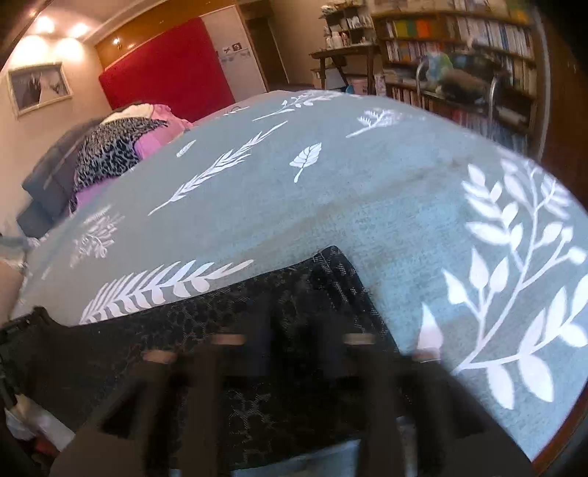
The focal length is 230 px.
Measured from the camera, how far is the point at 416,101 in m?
1.60

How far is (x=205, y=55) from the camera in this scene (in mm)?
2214

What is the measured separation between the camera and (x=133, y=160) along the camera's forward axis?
85.8cm

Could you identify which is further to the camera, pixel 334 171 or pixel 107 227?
pixel 107 227

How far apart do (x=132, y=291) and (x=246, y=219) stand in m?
0.17

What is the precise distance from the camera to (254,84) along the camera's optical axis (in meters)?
3.02

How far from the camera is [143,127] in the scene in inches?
37.19

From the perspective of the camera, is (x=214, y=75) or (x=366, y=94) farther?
(x=214, y=75)

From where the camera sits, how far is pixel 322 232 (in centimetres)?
18.3

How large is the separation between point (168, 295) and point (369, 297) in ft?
0.58

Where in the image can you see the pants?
(257, 312)

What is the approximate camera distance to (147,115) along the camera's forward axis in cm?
147.3

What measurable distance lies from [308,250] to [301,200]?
7.8 centimetres

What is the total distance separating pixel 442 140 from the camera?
24.5 cm

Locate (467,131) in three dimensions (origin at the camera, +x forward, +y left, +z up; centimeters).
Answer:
(25.1, -28.4, 17.7)

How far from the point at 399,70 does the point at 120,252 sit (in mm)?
2465

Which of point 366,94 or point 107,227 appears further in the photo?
point 366,94

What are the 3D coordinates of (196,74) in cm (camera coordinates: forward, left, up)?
(234.3, 133.8, 234.5)
